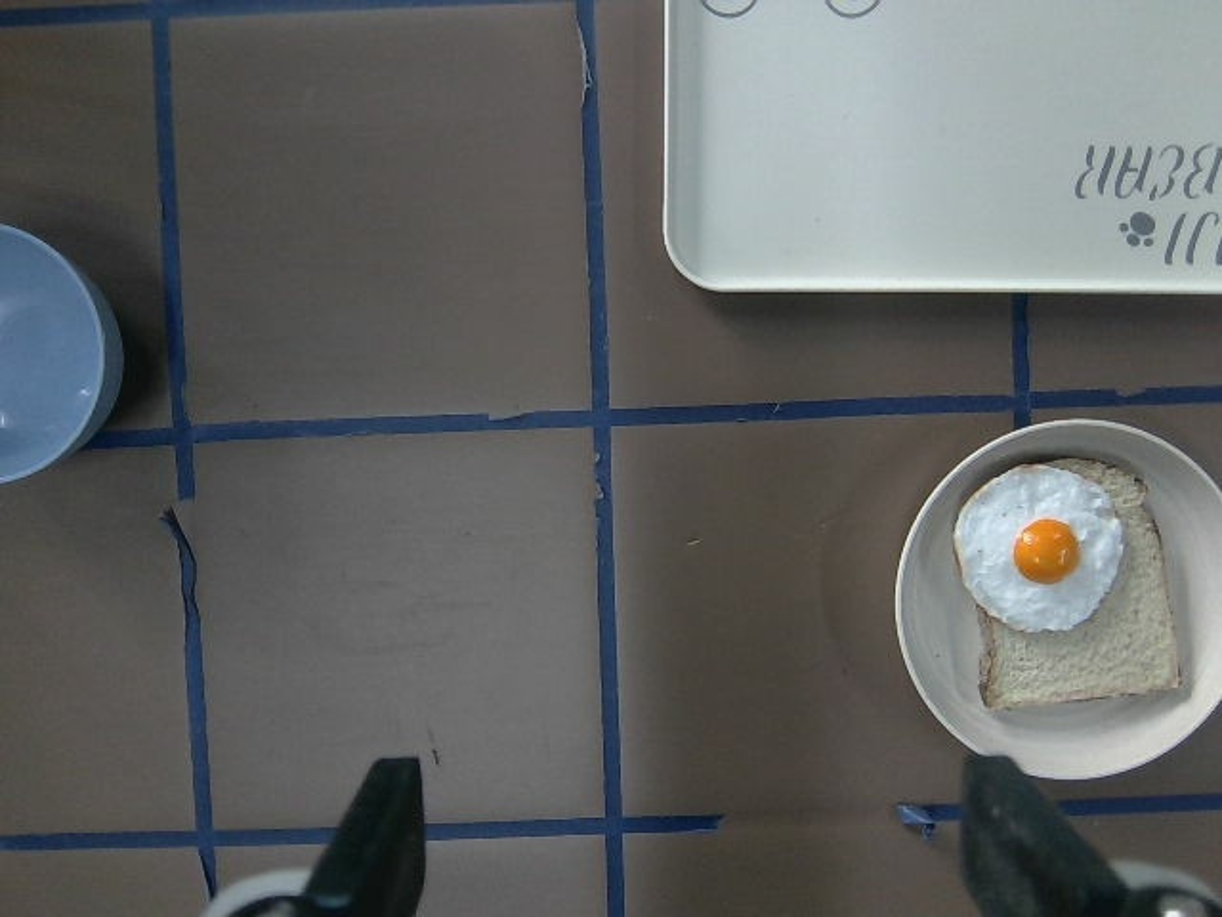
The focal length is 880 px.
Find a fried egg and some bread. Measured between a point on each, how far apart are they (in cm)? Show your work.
Fried egg: at (1037, 533), depth ≈ 47.7 cm
Bread: at (1121, 650), depth ≈ 49.4 cm
Difference across the image ≈ 8.7 cm
Depth difference = 49.4 - 47.7 = 1.7 cm
Distance = sqrt(difference across the image^2 + depth difference^2) = sqrt(8.7^2 + 1.7^2) = 8.9 cm
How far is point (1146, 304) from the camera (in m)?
0.502
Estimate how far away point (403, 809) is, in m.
0.134
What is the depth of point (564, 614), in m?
0.513
